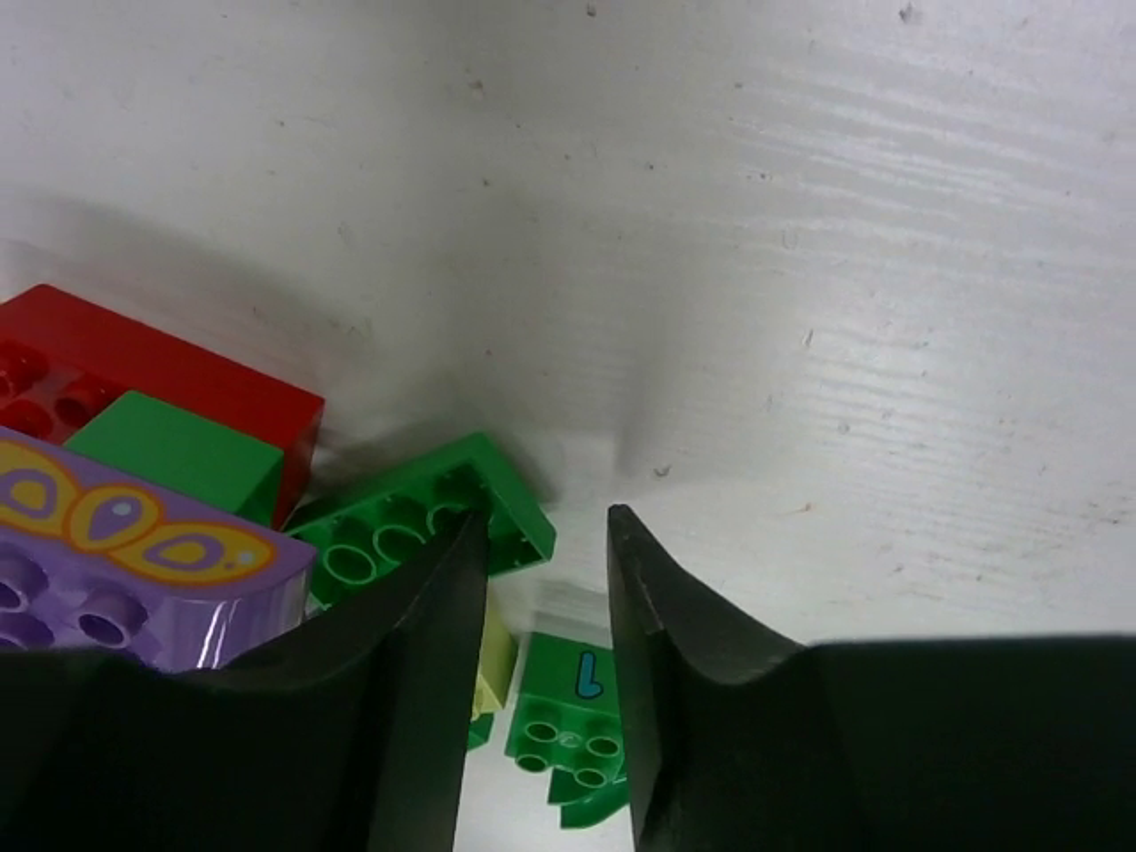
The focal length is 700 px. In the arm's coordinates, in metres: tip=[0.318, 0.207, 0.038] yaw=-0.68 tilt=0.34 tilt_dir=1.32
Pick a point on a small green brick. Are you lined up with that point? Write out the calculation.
Small green brick: at (565, 728)
Going straight down, the gripper lands at: (551, 504)
Gap right in the image ≈ 0.003 m
Gap up in the image ≈ -0.062 m
Image right, in the arm's axes = (cos(yaw), sin(yaw)) = (cos(-0.68), sin(-0.68)) = (0.778, -0.629)
Image up, in the arm's axes = (-sin(yaw), cos(yaw)) = (0.629, 0.778)
Move = gap right × image right + gap up × image up = 0.003 × (0.778, -0.629) + (-0.062) × (0.629, 0.778) = (-0.037, -0.050) m
Target = tip + move = (0.318, 0.207) + (-0.037, -0.050) = (0.281, 0.157) m
Length of the move = √((-0.037)² + (-0.050)²) = 0.062 m
Lined up (within 0.02 m)? 0.062 ≥ 0.02, so no
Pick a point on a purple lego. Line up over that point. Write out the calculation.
Purple lego: at (119, 563)
Going straight down, the gripper lands at: (551, 504)
Gap right in the image ≈ -0.059 m
Gap up in the image ≈ 0.022 m, after correcting for the viewing angle (in raw pixels, the point is below the landing spot)
Image right, in the arm's axes = (cos(yaw), sin(yaw)) = (cos(-0.68), sin(-0.68)) = (0.778, -0.629)
Image up, in the arm's axes = (-sin(yaw), cos(yaw)) = (0.629, 0.778)
Move = gap right × image right + gap up × image up = -0.059 × (0.778, -0.629) + 0.022 × (0.629, 0.778) = (-0.032, 0.054) m
Target = tip + move = (0.318, 0.207) + (-0.032, 0.054) = (0.286, 0.261) m
Length of the move = √((-0.032)² + 0.054²) = 0.063 m
Lined up before the move (within 0.02 m)? 0.063 ≥ 0.02, so no
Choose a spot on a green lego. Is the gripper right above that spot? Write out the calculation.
Green lego: at (144, 435)
Going straight down, the gripper lands at: (551, 504)
Gap right in the image ≈ -0.070 m
Gap up in the image ≈ 0.028 m
Image right, in the arm's axes = (cos(yaw), sin(yaw)) = (cos(-0.68), sin(-0.68)) = (0.778, -0.629)
Image up, in the arm's axes = (-sin(yaw), cos(yaw)) = (0.629, 0.778)
Move = gap right × image right + gap up × image up = -0.070 × (0.778, -0.629) + 0.028 × (0.629, 0.778) = (-0.037, 0.066) m
Target = tip + move = (0.318, 0.207) + (-0.037, 0.066) = (0.281, 0.273) m
Length of the move = √((-0.037)² + 0.066²) = 0.076 m
Lined up (within 0.02 m)? 0.076 ≥ 0.02, so no
